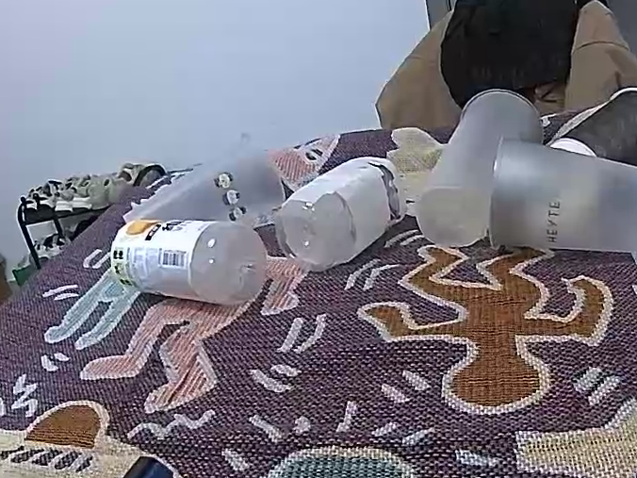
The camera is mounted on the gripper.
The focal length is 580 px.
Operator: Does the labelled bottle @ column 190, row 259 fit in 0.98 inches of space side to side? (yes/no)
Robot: No.
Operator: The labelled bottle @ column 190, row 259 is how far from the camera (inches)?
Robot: 15.7 inches.
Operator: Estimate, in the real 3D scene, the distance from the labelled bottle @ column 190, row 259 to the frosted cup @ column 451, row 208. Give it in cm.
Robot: 20.1 centimeters.
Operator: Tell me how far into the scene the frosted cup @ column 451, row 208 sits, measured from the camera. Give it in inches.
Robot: 17.6 inches.
